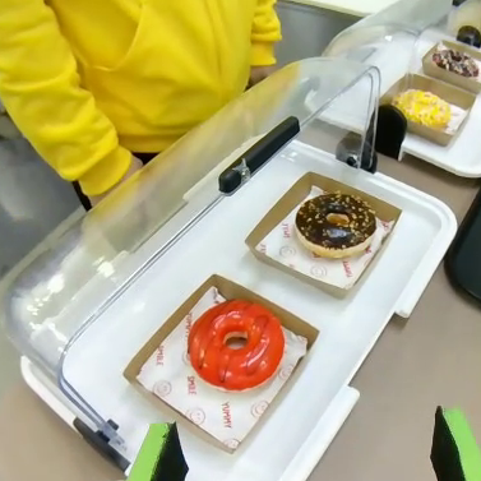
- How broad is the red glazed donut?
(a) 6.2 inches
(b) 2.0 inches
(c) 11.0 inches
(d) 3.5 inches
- d
